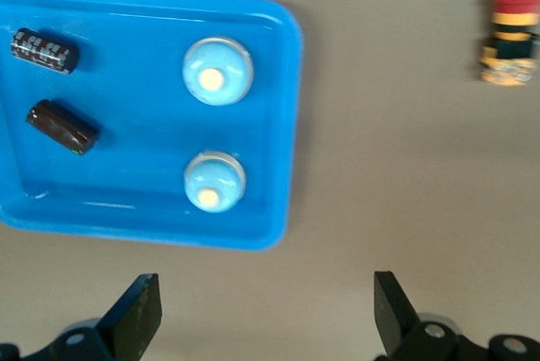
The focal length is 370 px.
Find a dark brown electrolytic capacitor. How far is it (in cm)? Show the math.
Position in the image: (47, 116)
Endpoints: (54, 139), (70, 113)
Apparent size = √((70 - 54)² + (139 - 113)²) = 31 px
True size ≈ 3.1 cm
Depth = focal length × true size / apparent size = 370 × 3.1 / 31 = 37.0 cm
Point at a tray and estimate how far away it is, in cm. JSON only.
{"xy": [120, 191], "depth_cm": 42.2}
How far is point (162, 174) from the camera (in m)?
0.410
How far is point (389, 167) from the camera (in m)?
0.397
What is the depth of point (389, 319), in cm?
12.3
